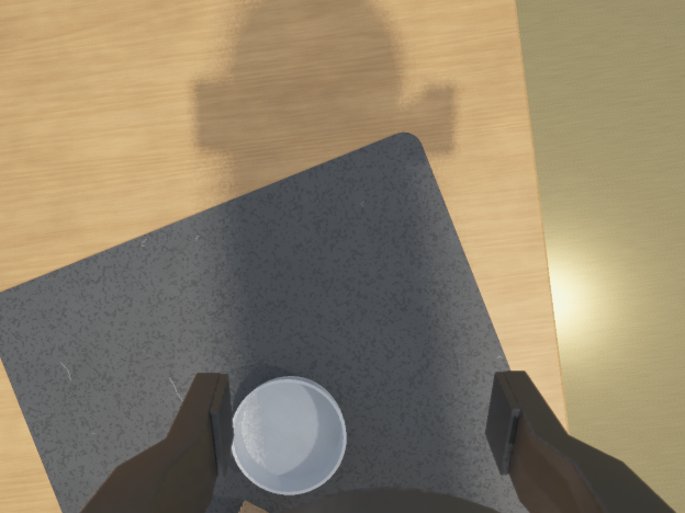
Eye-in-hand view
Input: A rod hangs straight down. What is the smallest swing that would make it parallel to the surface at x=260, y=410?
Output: 90 deg
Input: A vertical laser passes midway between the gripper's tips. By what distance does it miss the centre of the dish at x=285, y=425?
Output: 8 cm
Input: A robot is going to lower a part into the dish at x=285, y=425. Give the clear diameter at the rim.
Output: 7 cm
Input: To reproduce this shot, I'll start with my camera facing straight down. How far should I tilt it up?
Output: 2 deg
